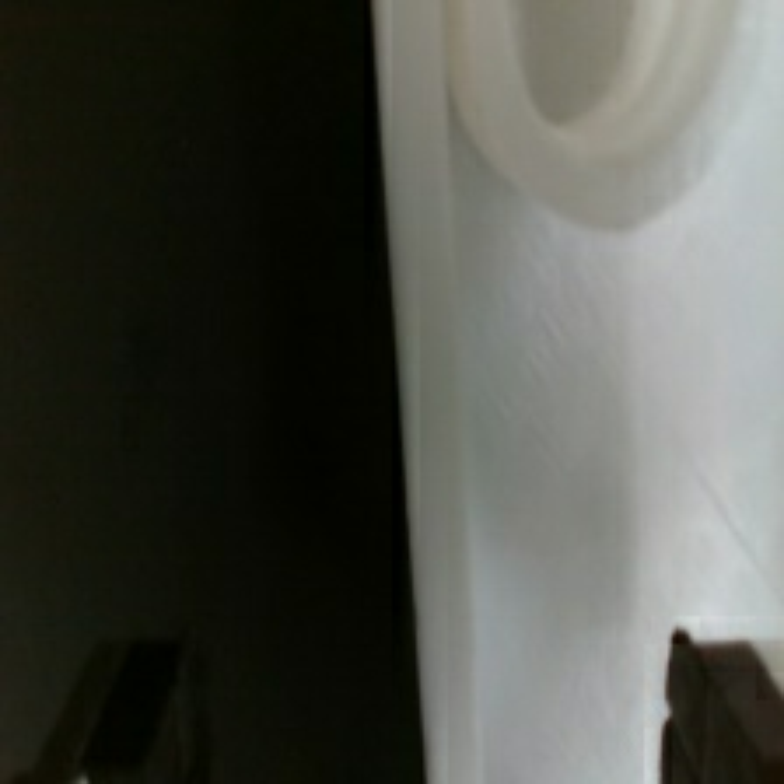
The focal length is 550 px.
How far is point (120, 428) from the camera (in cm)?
9.0
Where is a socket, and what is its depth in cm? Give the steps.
Position in the image: (579, 89)
Edge pixels: (460, 115), (736, 115)
Span in pixels = 736 - 460 = 276 px
True span ~ 4.4 cm
Depth = focal length * true span / span in pixels = 550 * 4.4 / 276 = 8.8 cm
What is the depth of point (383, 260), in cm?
7.6
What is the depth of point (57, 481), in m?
0.091
